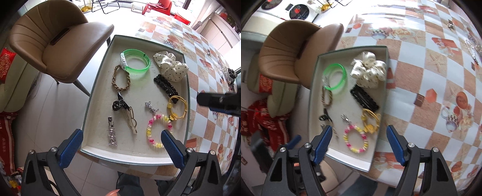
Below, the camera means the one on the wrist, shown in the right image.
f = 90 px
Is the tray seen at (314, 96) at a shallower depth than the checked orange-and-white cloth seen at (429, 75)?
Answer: No
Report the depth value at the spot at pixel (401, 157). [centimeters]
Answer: Around 6.6 centimeters
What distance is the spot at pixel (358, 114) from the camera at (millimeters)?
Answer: Around 221 millimeters
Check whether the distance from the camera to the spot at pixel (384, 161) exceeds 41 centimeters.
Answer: No
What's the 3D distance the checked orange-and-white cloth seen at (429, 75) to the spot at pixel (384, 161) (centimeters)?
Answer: Around 23.5 centimeters
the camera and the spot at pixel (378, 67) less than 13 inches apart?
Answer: Yes
